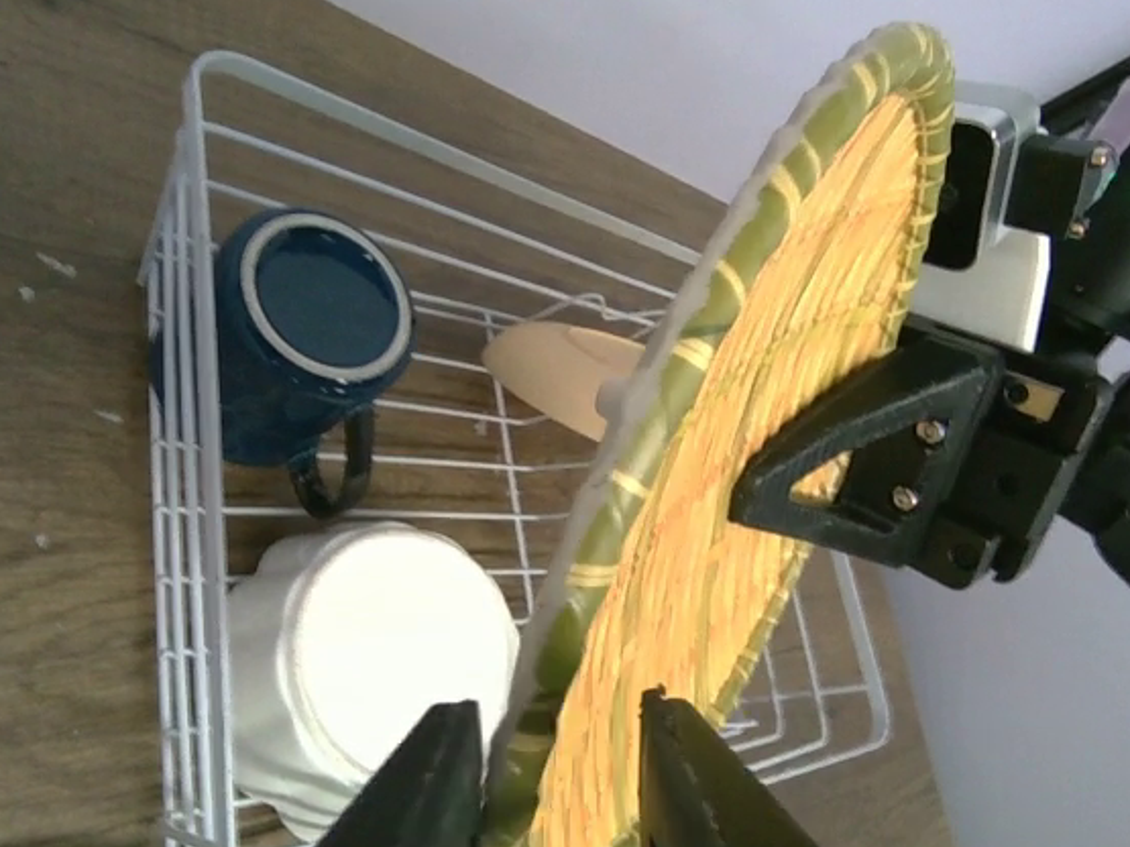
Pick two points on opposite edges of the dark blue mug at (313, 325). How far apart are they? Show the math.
Real size ≈ 13.1 cm
Opposite edges: (313, 212), (313, 514)
Size in the image = 514 - 212 = 302 px
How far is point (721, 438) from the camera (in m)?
0.17
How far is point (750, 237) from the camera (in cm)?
8.7
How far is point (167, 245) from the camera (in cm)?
32.5
